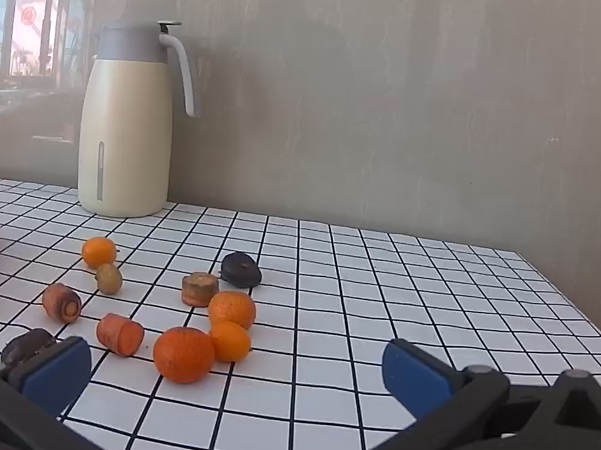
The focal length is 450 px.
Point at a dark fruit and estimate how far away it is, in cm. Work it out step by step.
Location: (238, 268)
Opposite edges: (221, 269), (259, 269)
Apparent size = 259 − 221 = 38 px
True size ≈ 3.9 cm
Depth = focal length × true size / apparent size = 450 × 3.9 / 38 = 46.2 cm
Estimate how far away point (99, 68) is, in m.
0.57
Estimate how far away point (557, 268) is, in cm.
68.8
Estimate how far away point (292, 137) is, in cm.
68.8
